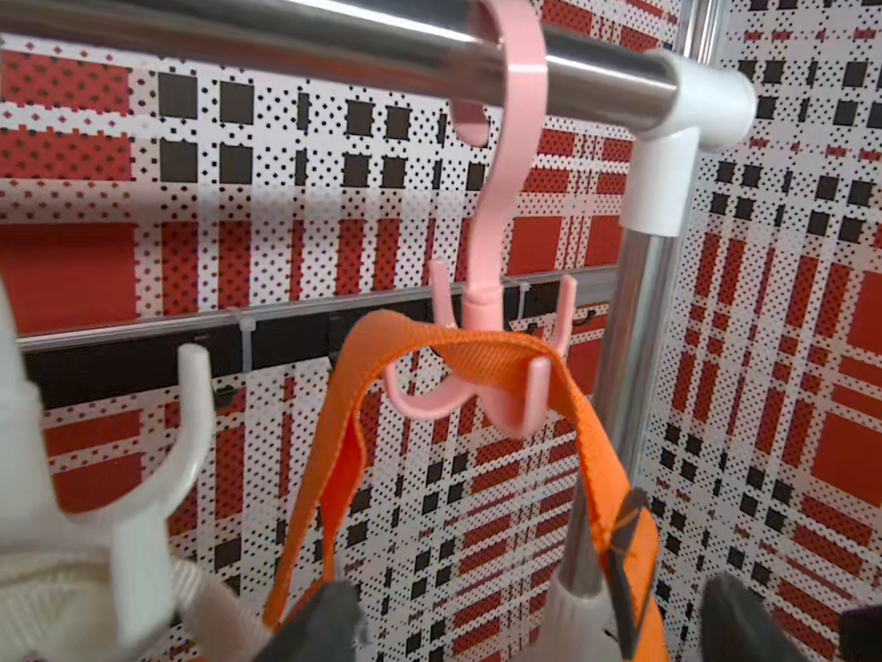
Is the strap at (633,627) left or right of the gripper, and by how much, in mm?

right 28 millimetres

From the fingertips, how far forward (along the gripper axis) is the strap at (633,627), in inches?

approximately 1.2 inches

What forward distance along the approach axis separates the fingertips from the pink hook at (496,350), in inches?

approximately 2.6 inches

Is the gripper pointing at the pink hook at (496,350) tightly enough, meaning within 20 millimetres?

yes

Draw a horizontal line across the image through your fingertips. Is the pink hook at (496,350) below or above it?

above

